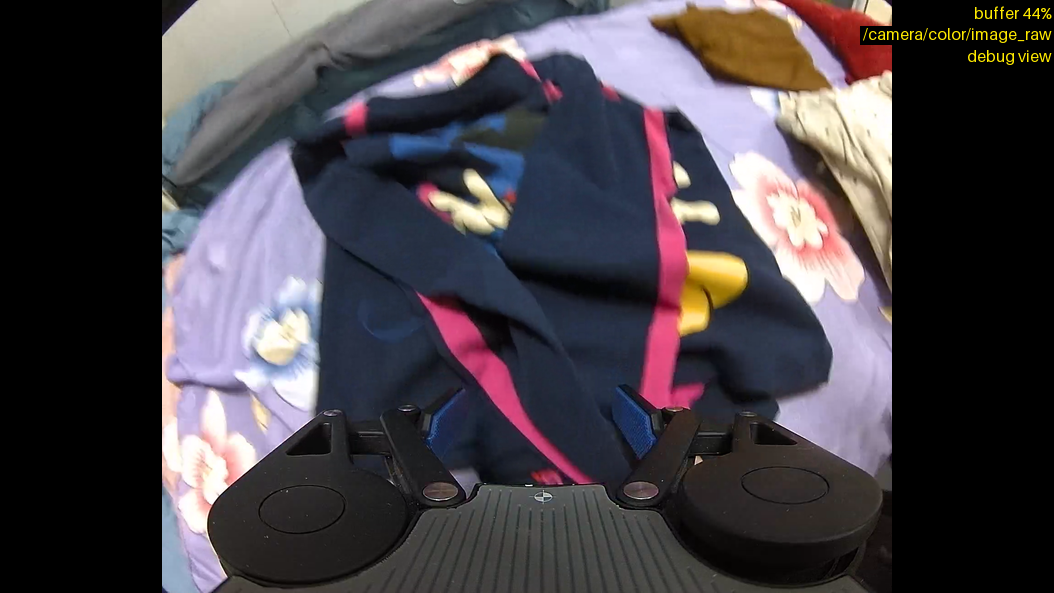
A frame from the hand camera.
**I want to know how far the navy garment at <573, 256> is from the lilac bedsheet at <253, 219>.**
Around 363 mm.

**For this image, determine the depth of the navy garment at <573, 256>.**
Around 188 mm.

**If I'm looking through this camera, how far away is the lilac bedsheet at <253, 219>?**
Somewhere near 275 mm.

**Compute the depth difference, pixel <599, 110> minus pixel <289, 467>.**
206 mm behind.

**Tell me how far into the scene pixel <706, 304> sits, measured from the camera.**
Close to 181 mm.

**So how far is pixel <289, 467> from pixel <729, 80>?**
Around 471 mm.

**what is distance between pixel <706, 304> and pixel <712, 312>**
The distance is about 6 mm.

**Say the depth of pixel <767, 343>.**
I'd estimate 172 mm.

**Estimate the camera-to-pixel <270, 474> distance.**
Pixel <270, 474> sits about 52 mm away.

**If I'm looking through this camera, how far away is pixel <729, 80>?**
283 mm.

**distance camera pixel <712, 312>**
I'd estimate 180 mm.

